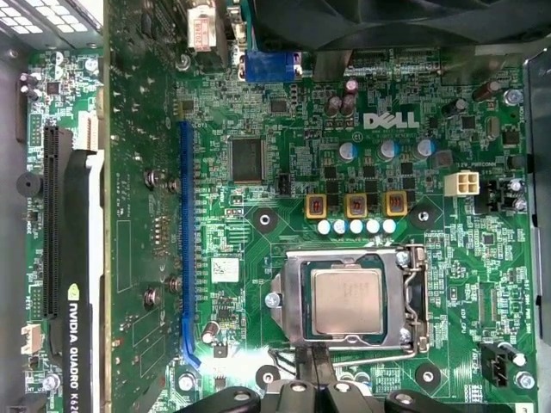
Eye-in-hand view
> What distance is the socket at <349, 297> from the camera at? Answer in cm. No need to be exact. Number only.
16
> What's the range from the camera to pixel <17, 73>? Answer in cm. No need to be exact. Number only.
17
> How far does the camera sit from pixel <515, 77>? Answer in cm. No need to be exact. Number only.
16
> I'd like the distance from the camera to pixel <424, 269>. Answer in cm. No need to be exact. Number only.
16
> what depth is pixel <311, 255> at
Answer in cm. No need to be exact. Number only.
16
